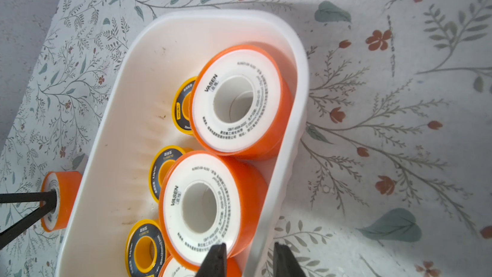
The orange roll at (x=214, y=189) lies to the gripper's left.
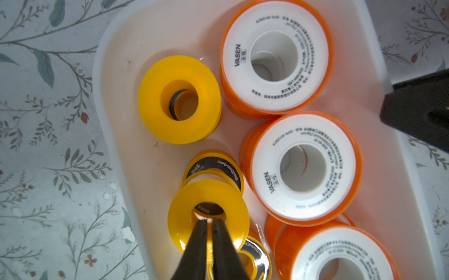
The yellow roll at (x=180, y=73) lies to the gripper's left.
